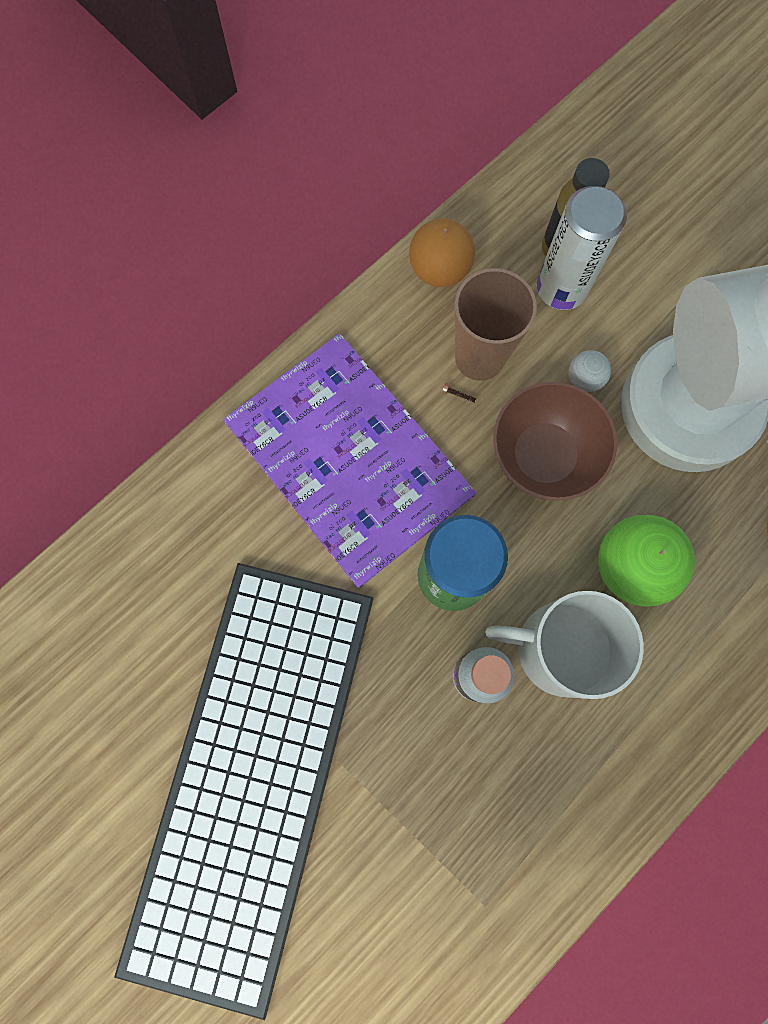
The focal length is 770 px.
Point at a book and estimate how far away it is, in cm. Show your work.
Position in the image: (349, 459)
Edges: (284, 375), (417, 540)
Apparent span = √((417 - 284)² + (540 - 375)²) = 212 px
Actual span ≈ 20.8 cm
Depth = focal length × actual span / apparent span = 770 × 20.8 / 212 = 75.5 cm
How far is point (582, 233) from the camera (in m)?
0.659
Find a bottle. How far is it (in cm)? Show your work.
Position in the image: (483, 675)
Edges: (483, 648), (483, 702)
Apparent span = 702 - 648 = 54 px
Actual span ≈ 4.3 cm
Depth = focal length × actual span / apparent span = 770 × 4.3 / 54 = 61.3 cm
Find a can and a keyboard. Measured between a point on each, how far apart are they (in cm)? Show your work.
Can: pixel (462, 562), depth ≈ 60.5 cm
Keyboard: pixel (246, 793), depth ≈ 67.1 cm
Offset in the image plane ≈ 27.3 cm
Depth offset = 67.1 - 60.5 = 6.6 cm
Total distance = √(offset in the image plane² + depth offset²) = √(27.3² + 6.6²) = 28.1 cm
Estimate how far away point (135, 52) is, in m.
1.822
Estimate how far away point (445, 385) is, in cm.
75.7
